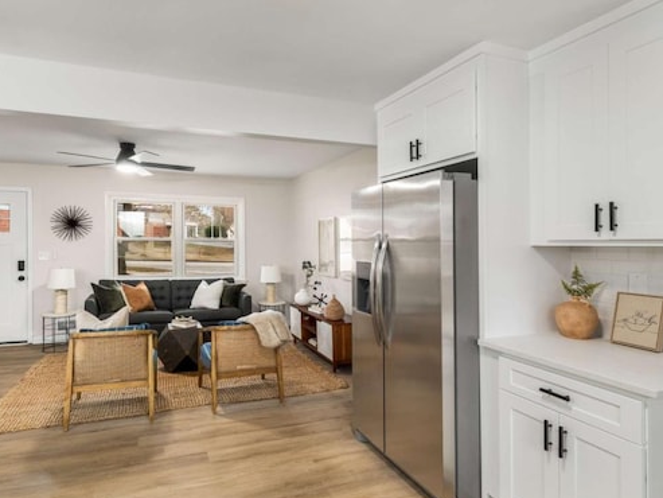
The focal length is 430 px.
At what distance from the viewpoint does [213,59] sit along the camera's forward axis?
7.89ft

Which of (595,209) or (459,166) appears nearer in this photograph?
(595,209)

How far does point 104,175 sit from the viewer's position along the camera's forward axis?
19.4 feet

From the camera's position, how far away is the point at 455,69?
2.47 m

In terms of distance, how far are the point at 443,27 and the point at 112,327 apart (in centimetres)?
315

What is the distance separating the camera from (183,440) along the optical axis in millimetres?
2956

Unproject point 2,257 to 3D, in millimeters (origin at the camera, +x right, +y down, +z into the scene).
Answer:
(-4408, 118, 5401)

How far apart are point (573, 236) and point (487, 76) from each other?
932 millimetres

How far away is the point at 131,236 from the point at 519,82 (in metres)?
5.53

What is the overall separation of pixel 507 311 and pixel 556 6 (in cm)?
148

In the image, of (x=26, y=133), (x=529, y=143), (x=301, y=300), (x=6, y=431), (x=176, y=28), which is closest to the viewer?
(x=176, y=28)

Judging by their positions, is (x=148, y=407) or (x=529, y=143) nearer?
(x=529, y=143)

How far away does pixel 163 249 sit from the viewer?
250 inches

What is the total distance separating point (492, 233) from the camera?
234 centimetres

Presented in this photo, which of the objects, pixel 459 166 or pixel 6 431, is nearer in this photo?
pixel 459 166

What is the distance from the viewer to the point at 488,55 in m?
2.33

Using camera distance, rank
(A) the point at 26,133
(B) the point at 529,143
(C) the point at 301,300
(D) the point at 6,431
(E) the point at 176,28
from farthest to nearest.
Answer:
1. (C) the point at 301,300
2. (A) the point at 26,133
3. (D) the point at 6,431
4. (B) the point at 529,143
5. (E) the point at 176,28

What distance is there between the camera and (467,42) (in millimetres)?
2324

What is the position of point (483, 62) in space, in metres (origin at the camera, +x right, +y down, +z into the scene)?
(0.79, -0.98, 2.32)

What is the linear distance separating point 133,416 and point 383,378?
2072 mm

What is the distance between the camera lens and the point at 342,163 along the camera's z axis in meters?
5.26

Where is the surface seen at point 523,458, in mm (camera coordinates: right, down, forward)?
(895, 981, 2109)

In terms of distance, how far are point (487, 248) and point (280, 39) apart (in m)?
1.54
